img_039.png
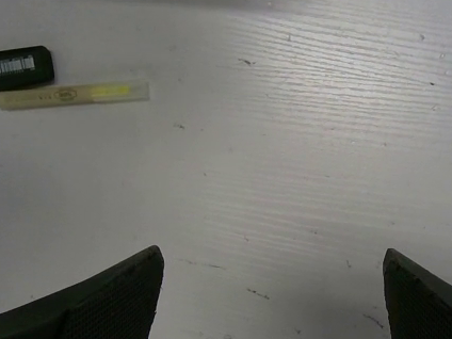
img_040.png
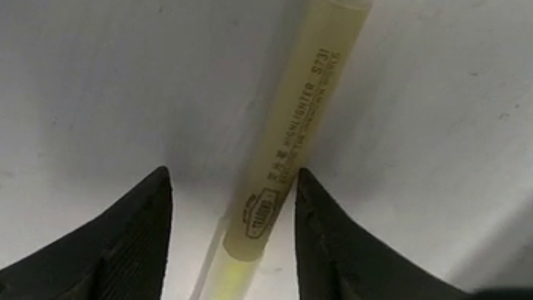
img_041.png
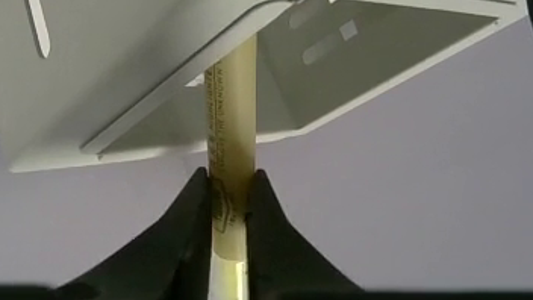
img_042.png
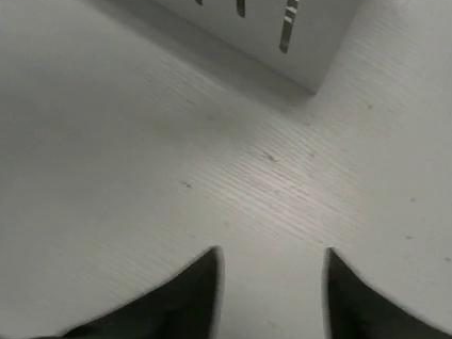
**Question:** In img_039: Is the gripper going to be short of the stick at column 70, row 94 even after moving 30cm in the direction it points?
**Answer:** No.

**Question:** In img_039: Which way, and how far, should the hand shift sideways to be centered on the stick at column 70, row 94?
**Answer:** 14.2cm to the left.

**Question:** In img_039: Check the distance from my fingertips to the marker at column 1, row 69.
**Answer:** 26.0cm.

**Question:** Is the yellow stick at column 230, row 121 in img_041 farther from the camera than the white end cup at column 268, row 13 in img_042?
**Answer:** No.

